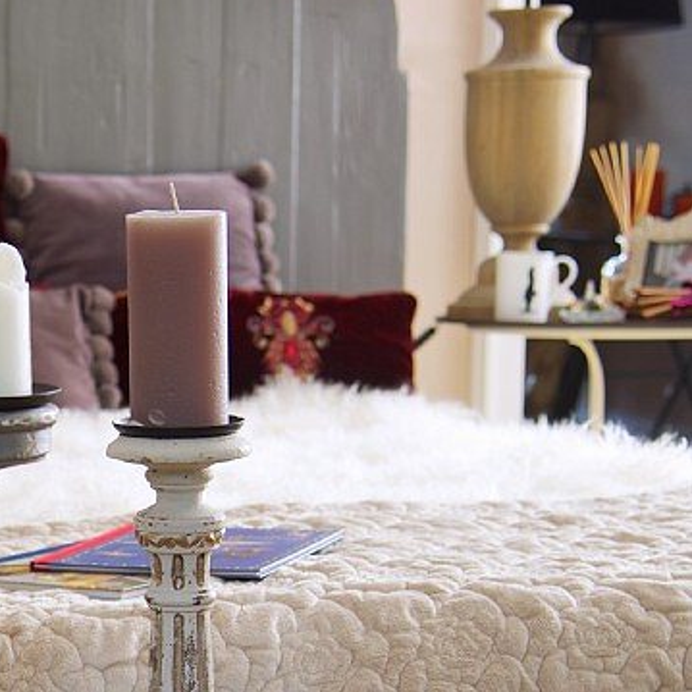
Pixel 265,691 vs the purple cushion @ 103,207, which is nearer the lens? Pixel 265,691 is nearer.
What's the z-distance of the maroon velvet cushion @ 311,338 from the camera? 4.58 m, roughly.
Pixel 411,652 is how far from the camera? Pixel 411,652 sits about 3.01 m away.
